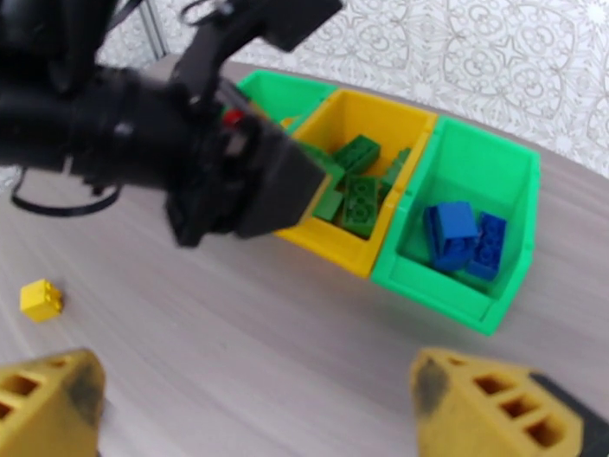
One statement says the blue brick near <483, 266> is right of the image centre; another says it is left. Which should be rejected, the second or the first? the second
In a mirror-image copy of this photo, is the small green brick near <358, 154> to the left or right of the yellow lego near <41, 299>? left
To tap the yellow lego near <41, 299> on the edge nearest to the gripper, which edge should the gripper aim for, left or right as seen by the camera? right
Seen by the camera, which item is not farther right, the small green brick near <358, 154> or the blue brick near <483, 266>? the small green brick
